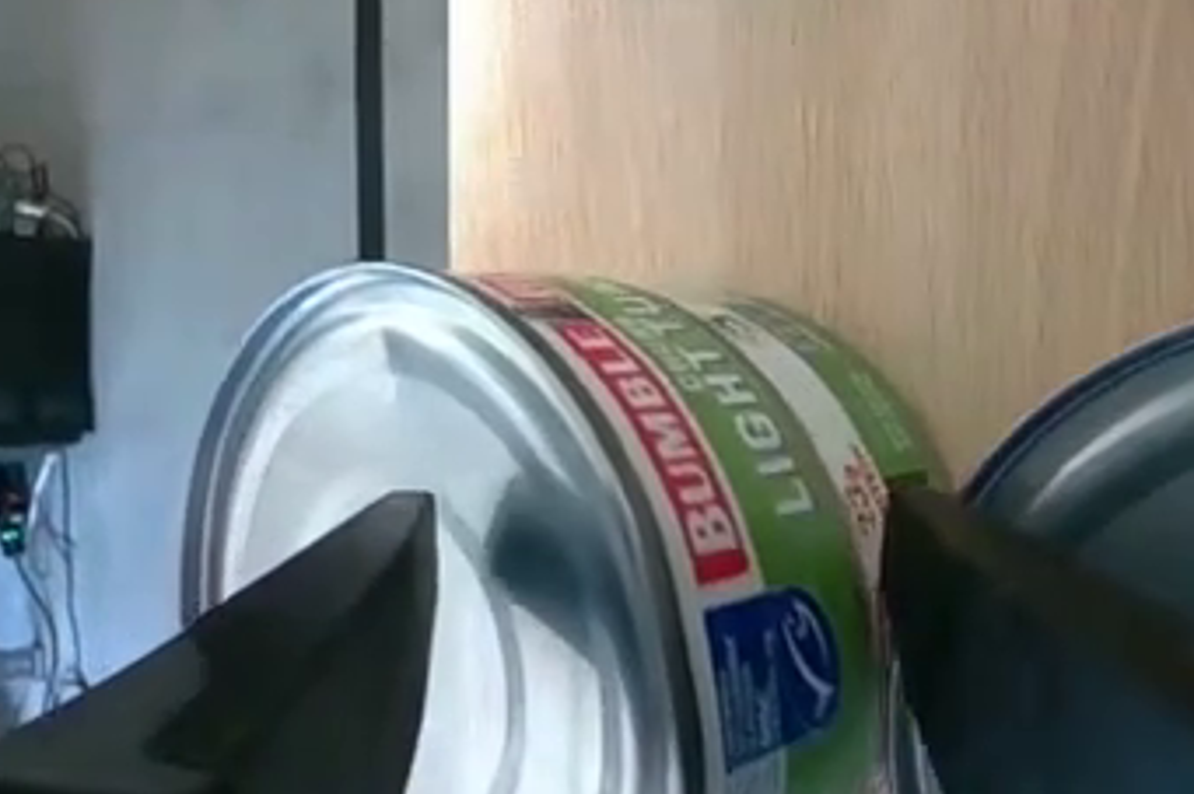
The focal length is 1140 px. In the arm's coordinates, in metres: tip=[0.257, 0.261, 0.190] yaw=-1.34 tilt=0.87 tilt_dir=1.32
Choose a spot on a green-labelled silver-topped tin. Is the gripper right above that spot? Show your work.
Green-labelled silver-topped tin: pixel (565, 624)
Spot straight below the gripper: (676, 547)
Gap right in the picture ≈ -0.003 m
Gap up in the picture ≈ -0.005 m
Picture right, in the arm's axes = (cos(yaw), sin(yaw)) = (cos(-1.34), sin(-1.34)) = (0.229, -0.973)
Picture up, in the arm's axes = (-sin(yaw), cos(yaw)) = (0.973, 0.229)
Move = gap right × picture right + gap up × picture up = -0.003 × (0.229, -0.973) + (-0.005) × (0.973, 0.229) = (-0.006, 0.002) m
Target = tip + move = (0.257, 0.261) + (-0.006, 0.002) = (0.251, 0.263) m
Length of the move = √((-0.006)² + 0.002²) = 0.006 m
Lined up (within 0.02 m)? 0.006 < 0.02, so yes
